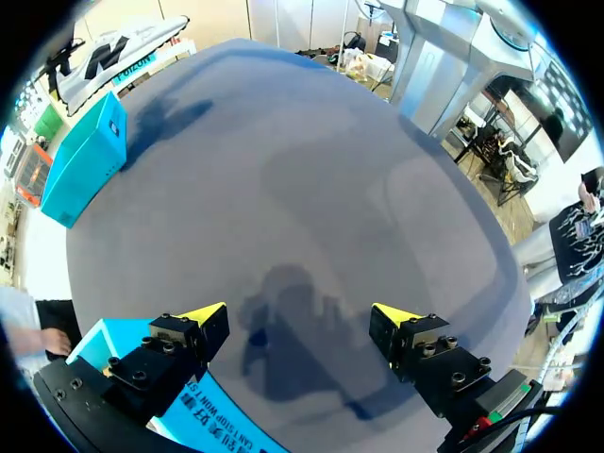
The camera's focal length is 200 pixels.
From the viewpoint of this photo, point x=257, y=195 is 30.7 cm away.
The camera is separated from point x=365, y=232 by 29.0 cm.
The distance of point x=365, y=232 from point x=190, y=255 is about 27.0 cm.
Point x=190, y=255 appears at a camera distance of 27.2 cm.
Looking through the camera, point x=210, y=390 is about 18.4 cm away.
Point x=458, y=254 lies at roughly 28.0 cm from the camera.
The distance between the camera and point x=259, y=171 comes out to 32.3 cm.
The vector from point x=458, y=254 to point x=376, y=149 has a length of 25.5 cm.
